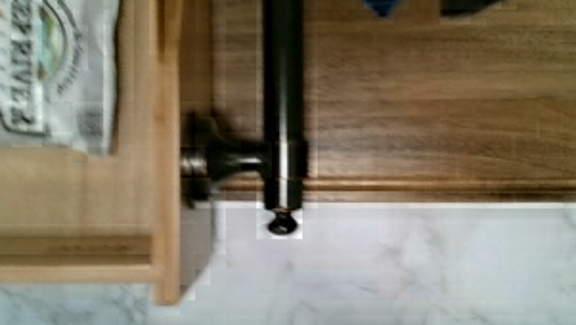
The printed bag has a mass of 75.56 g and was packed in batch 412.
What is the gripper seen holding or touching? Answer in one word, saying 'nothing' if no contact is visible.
Nothing
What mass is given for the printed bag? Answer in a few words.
75.56 g
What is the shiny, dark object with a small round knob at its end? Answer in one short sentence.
It is a bar handle mounted on the front of a drawer.
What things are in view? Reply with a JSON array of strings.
["open light wood drawer", "printed bag", "dark bar handle", "brown wood-grain surface", "white marbled surface", "blue pointed item", "dark item at the top edge"]
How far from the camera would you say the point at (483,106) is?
358 millimeters
